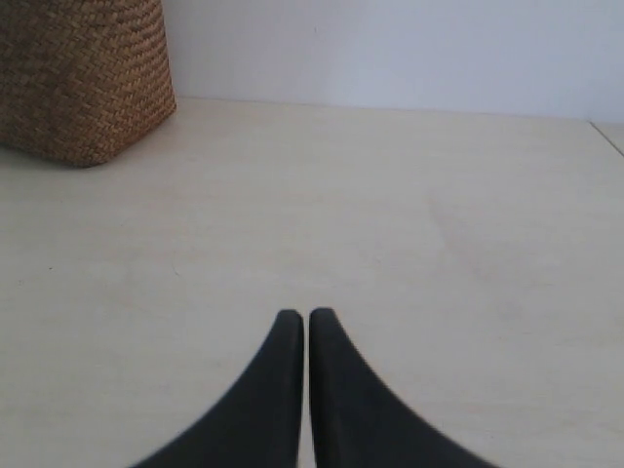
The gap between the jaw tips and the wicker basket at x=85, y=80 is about 431 mm.
